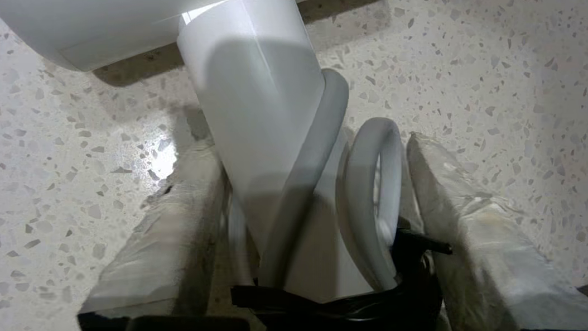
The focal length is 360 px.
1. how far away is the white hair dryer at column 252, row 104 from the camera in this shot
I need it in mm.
86 mm
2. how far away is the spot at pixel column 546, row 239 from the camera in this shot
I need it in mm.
163 mm
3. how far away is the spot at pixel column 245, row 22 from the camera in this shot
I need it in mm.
84 mm
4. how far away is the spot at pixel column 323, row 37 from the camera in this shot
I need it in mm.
139 mm
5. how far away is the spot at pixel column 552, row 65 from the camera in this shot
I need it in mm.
161 mm
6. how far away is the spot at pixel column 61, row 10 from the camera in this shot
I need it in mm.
73 mm
